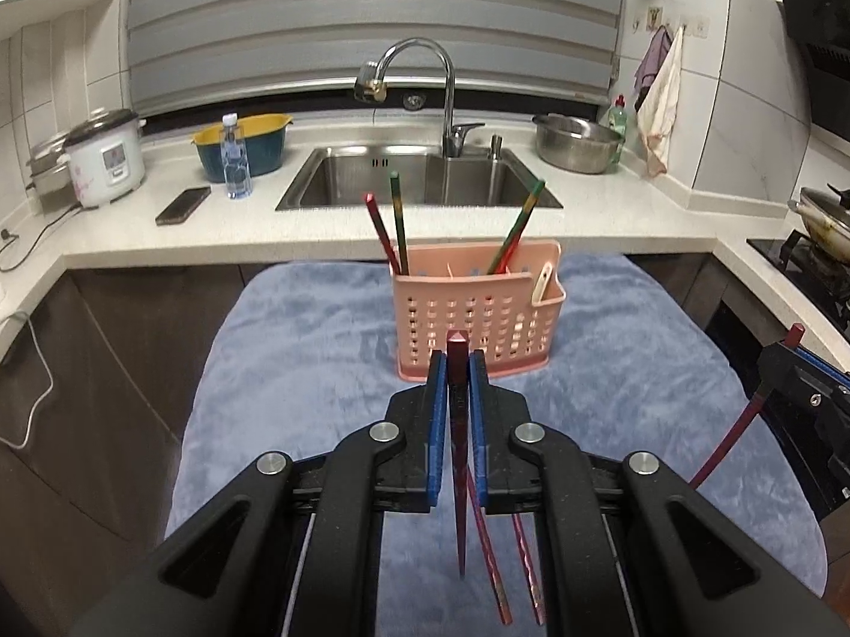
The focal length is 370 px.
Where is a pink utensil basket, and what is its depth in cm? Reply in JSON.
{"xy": [444, 295], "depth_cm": 35.1}
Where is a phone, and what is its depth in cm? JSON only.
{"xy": [188, 200], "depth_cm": 63.7}
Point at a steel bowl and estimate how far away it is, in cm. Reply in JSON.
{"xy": [571, 144], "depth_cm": 90.4}
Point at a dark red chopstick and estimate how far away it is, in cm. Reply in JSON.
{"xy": [384, 236], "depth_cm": 30.4}
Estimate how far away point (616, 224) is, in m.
0.702
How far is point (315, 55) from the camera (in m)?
0.908
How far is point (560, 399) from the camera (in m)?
0.389
